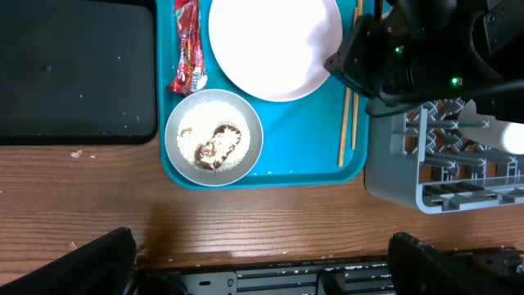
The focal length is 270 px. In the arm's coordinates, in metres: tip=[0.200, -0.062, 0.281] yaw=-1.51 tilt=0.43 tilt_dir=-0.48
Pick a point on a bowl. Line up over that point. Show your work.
Bowl: pixel (208, 179)
Where the gripper would land: (215, 156)
Gap right in the picture ≈ -0.010 m
Gap up in the picture ≈ -0.028 m
Picture right, in the arm's axes = (cos(yaw), sin(yaw)) = (cos(-1.51), sin(-1.51)) = (0.061, -0.998)
Picture up, in the arm's axes = (-sin(yaw), cos(yaw)) = (0.998, 0.061)
Move = gap right × picture right + gap up × picture up = -0.010 × (0.061, -0.998) + (-0.028) × (0.998, 0.061) = (-0.029, 0.008) m
Goal = tip + move = (0.200, -0.062) + (-0.029, 0.008) = (0.171, -0.054) m
Length of the move = √((-0.029)² + 0.008²) = 0.030 m
Lined up already (within 0.02 m)? 0.030 ≥ 0.02, so no
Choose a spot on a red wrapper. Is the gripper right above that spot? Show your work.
Red wrapper: pixel (190, 80)
Where the gripper would land: (215, 156)
Gap right in the picture ≈ -0.030 m
Gap up in the picture ≈ 0.093 m
Picture right, in the arm's axes = (cos(yaw), sin(yaw)) = (cos(-1.51), sin(-1.51)) = (0.061, -0.998)
Picture up, in the arm's axes = (-sin(yaw), cos(yaw)) = (0.998, 0.061)
Move = gap right × picture right + gap up × picture up = -0.030 × (0.061, -0.998) + 0.093 × (0.998, 0.061) = (0.091, 0.036) m
Goal = tip + move = (0.200, -0.062) + (0.091, 0.036) = (0.291, -0.026) m
Length of the move = √(0.091² + 0.036²) = 0.098 m
Lined up (within 0.02 m)? 0.098 ≥ 0.02, so no
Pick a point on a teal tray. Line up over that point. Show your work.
Teal tray: pixel (303, 121)
Where the gripper would land: (215, 156)
Gap right in the picture ≈ 0.130 m
Gap up in the picture ≈ 0.047 m
Picture right, in the arm's axes = (cos(yaw), sin(yaw)) = (cos(-1.51), sin(-1.51)) = (0.061, -0.998)
Picture up, in the arm's axes = (-sin(yaw), cos(yaw)) = (0.998, 0.061)
Move = gap right × picture right + gap up × picture up = 0.130 × (0.061, -0.998) + 0.047 × (0.998, 0.061) = (0.055, -0.127) m
Goal = tip + move = (0.200, -0.062) + (0.055, -0.127) = (0.255, -0.189) m
Length of the move = √(0.055² + (-0.127)²) = 0.138 m
Lined up already (within 0.02 m)? 0.138 ≥ 0.02, so no
